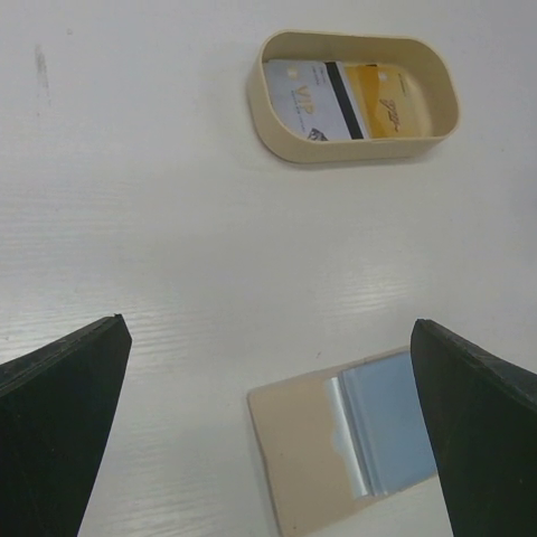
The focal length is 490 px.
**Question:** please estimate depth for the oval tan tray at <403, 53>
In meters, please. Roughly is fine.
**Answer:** 0.45 m from the camera.

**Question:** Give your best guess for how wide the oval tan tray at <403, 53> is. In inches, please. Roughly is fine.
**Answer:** I'd estimate 4 in.

